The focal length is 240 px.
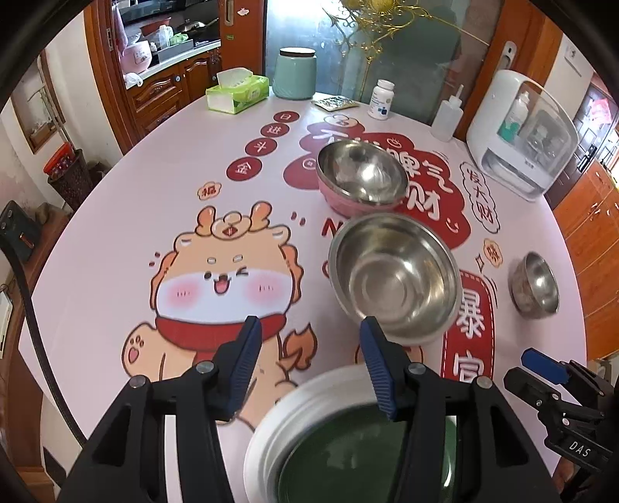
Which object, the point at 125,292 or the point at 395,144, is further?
the point at 395,144

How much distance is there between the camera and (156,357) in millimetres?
202

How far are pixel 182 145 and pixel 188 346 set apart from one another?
37.8 centimetres

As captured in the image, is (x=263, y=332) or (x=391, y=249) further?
(x=391, y=249)

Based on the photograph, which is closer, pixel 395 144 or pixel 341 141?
pixel 341 141

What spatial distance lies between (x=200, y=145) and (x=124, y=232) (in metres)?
0.217

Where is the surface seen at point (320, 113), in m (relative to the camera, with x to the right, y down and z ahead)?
(0.030, -0.343, 0.472)

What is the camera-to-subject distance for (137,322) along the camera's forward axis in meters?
0.216

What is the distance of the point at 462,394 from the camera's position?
2.27 inches

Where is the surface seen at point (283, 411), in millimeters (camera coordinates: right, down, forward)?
(-21, 130, 178)

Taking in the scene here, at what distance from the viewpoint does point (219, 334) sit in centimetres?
22.4

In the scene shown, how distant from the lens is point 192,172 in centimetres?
33.9

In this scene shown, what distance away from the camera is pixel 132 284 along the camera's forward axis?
23.7cm

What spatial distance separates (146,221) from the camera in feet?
0.935

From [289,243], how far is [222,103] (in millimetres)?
408

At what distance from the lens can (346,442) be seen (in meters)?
0.175

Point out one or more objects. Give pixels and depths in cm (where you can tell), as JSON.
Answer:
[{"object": "small steel bowl", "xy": [536, 284]}, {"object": "pink-sided steel bowl", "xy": [362, 176], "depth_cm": 30.3}, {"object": "pill bottle", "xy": [382, 100], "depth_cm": 44.0}, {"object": "tissue box", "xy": [237, 93], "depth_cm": 40.8}, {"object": "squeeze bottle", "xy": [449, 116], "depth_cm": 42.5}, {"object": "white appliance", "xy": [522, 136]}]

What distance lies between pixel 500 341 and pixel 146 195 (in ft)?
1.905
